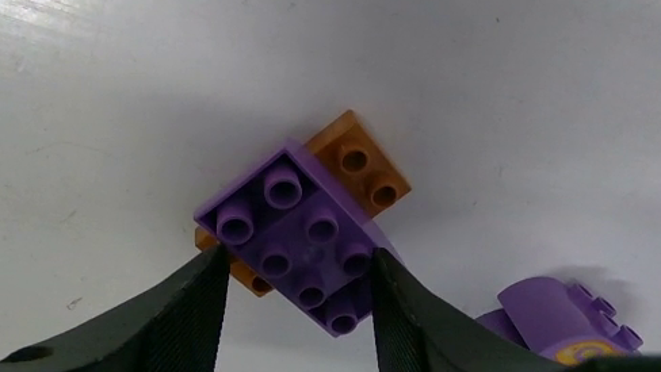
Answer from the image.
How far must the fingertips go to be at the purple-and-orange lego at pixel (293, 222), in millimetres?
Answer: 19
